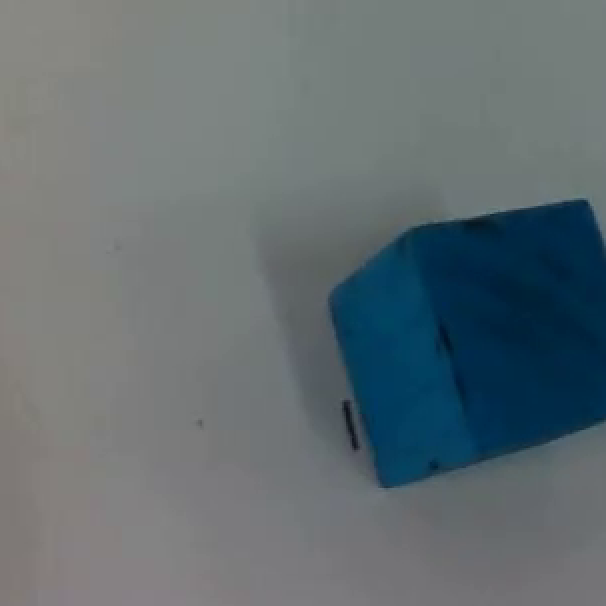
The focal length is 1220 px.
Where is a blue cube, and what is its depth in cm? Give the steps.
Pixel: (489, 337)
Opposite edges: (454, 222), (521, 446)
Size in the image = √((521 − 454)² + (446 − 222)²) = 234 px
Real size ≈ 5.0 cm
Distance = focal length × real size / size in the image = 1220 × 5.0 / 234 = 26.1 cm
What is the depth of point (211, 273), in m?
0.296
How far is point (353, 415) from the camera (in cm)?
29.9
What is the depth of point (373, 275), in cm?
28.0
